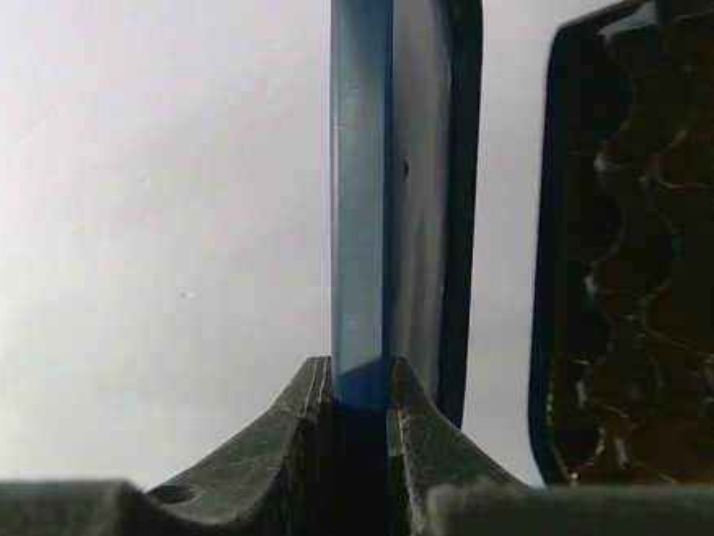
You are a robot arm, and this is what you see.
- dist pixel column 54, row 279 to pixel column 496, row 20 (inches): 12.7
- dist pixel column 352, row 535 to pixel column 152, row 365 (inches): 13.2
- dist pixel column 537, row 134 to pixel column 380, row 118 (inches): 12.3
- depth reading for pixel column 152, row 365 (inches): 16.5
